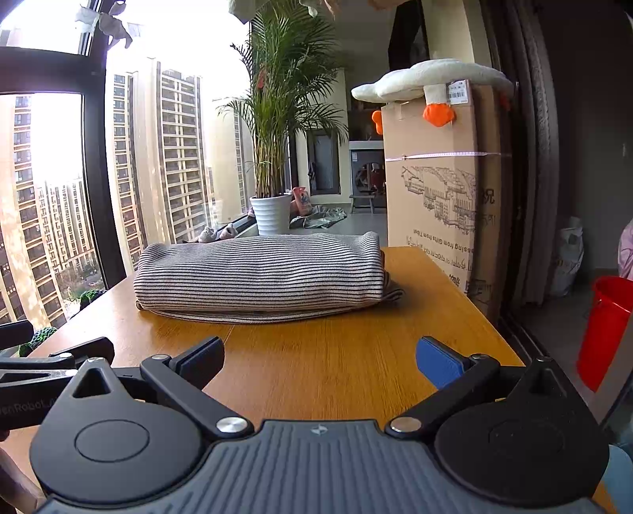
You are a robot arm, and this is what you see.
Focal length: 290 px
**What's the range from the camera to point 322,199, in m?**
3.99 meters

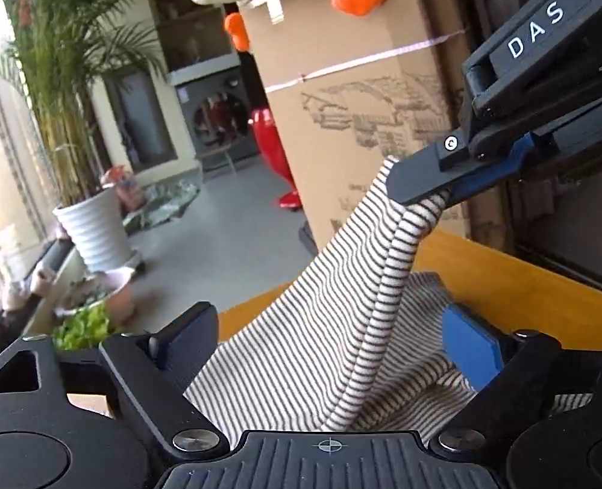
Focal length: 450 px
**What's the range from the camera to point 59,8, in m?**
1.81 meters

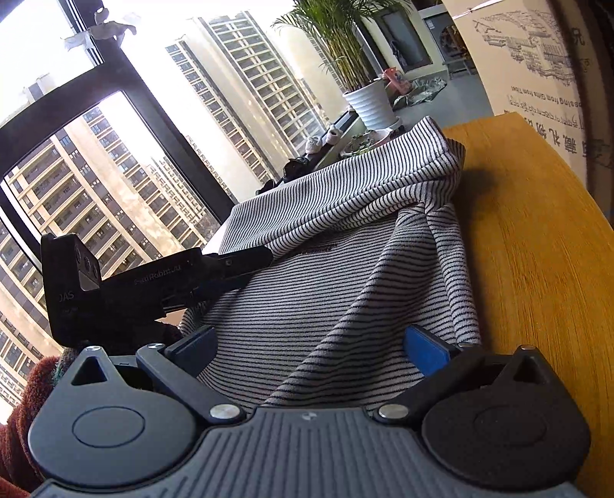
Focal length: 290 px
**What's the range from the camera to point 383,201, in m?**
0.22 meters

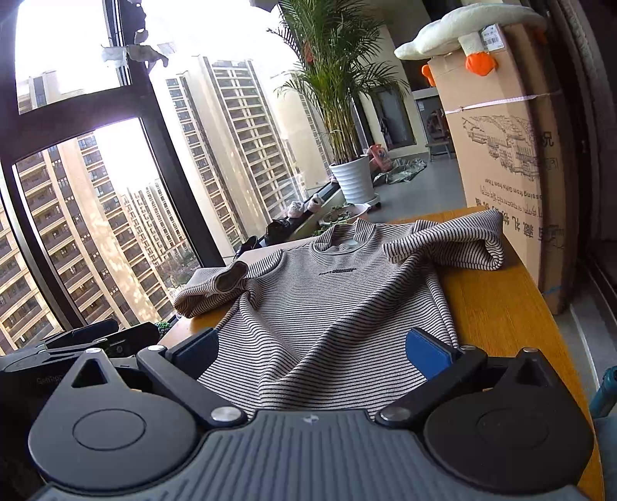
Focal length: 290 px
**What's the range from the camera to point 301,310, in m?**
0.37 meters

